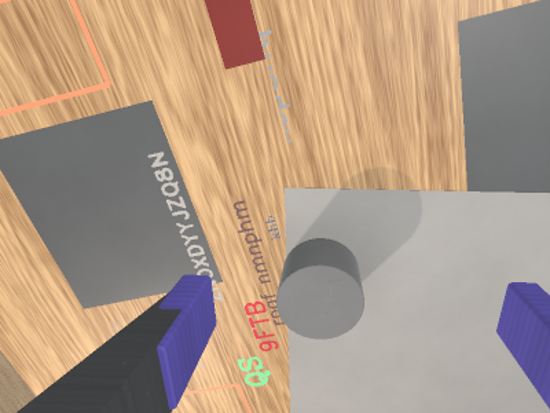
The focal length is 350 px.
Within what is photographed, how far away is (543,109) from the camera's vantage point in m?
0.21

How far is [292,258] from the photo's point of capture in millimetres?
247

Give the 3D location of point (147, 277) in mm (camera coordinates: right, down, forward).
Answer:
(-96, 58, 289)

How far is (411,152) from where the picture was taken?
229mm

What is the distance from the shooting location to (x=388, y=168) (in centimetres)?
23.4

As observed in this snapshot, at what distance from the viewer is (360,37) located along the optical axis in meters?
0.21

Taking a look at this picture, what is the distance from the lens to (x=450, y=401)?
291 millimetres

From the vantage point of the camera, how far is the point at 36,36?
0.24 m

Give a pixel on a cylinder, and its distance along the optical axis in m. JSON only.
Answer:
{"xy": [321, 289], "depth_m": 0.223}

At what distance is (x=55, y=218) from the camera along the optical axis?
0.926 ft
